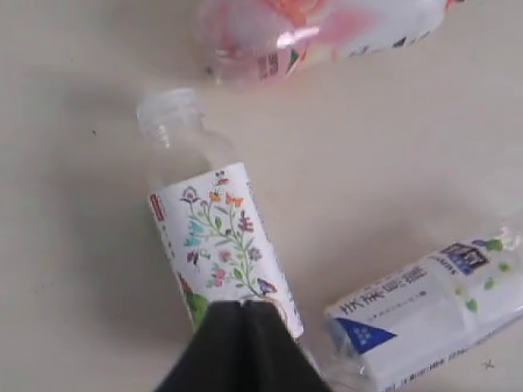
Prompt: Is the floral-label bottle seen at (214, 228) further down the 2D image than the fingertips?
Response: no

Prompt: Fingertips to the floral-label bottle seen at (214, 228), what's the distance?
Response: 213 millimetres

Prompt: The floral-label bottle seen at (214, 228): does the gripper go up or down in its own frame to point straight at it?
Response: down

